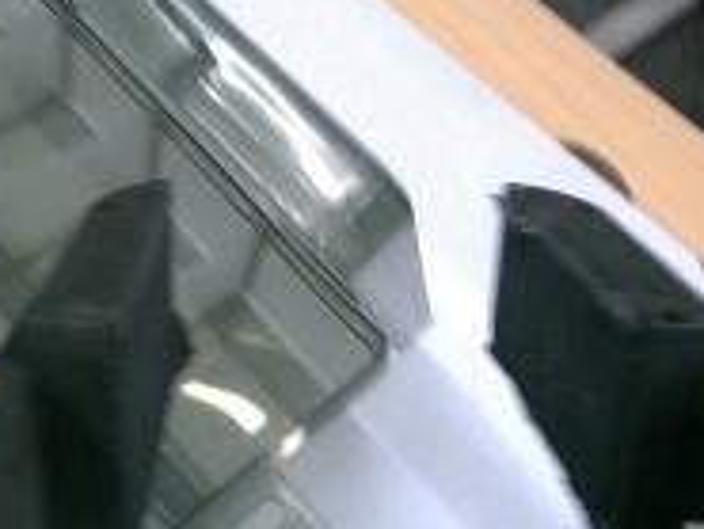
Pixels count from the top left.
The estimated depth of pixel 203,424 from the camera is 23.7 cm.
Relative to the camera, pixel 675,66 sits at a depth of 148.7 cm.
The z-distance from the camera to pixel 629,397 is 7.5 cm.
Compared with pixel 272,424, pixel 344,5 is farther from the lens by 10.6 cm.
Seen from the camera, pixel 85,85 lies at a depth of 27.2 cm.
